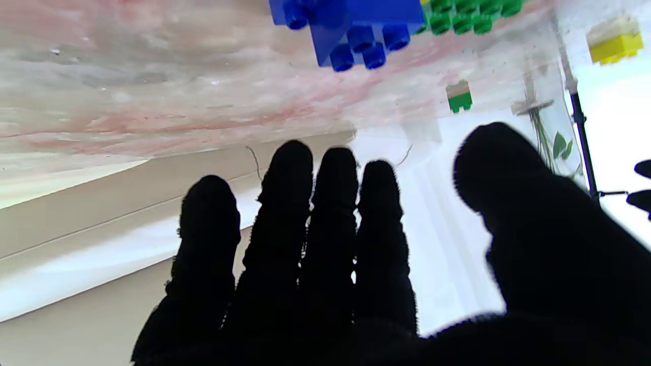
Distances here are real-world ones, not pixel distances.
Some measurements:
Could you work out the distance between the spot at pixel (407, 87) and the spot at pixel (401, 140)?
Close to 30.2 cm.
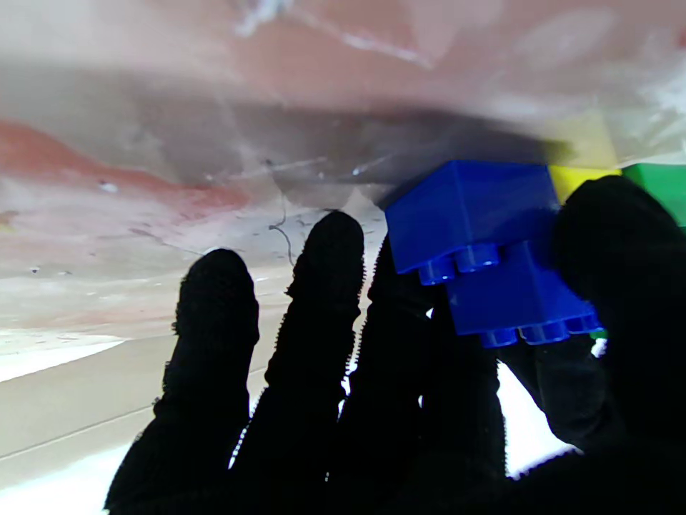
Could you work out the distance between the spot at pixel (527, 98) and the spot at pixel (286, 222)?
Close to 6.6 cm.
